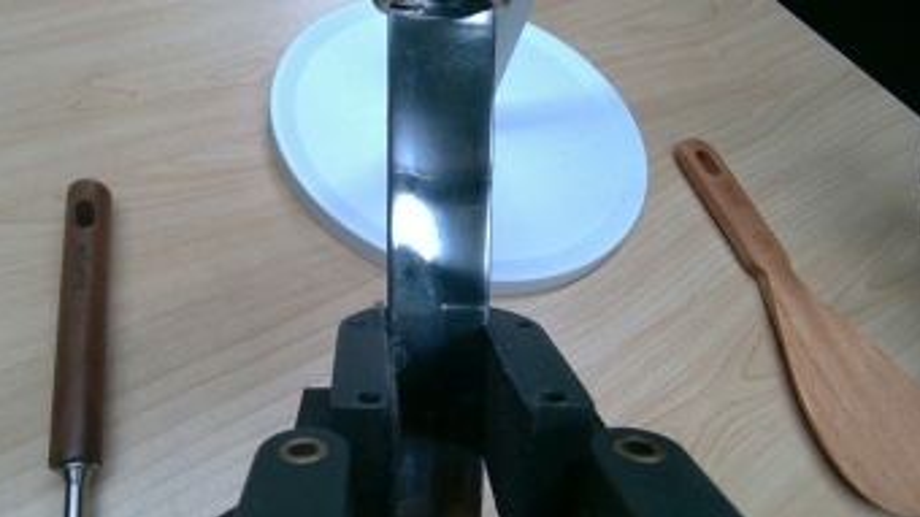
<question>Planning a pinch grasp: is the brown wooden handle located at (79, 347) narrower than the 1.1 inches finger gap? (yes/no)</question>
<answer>Yes.</answer>
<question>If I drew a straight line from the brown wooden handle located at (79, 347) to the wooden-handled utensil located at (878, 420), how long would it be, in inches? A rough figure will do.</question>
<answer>14 inches.</answer>
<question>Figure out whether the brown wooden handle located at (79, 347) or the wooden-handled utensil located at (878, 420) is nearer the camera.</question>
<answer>The brown wooden handle.</answer>
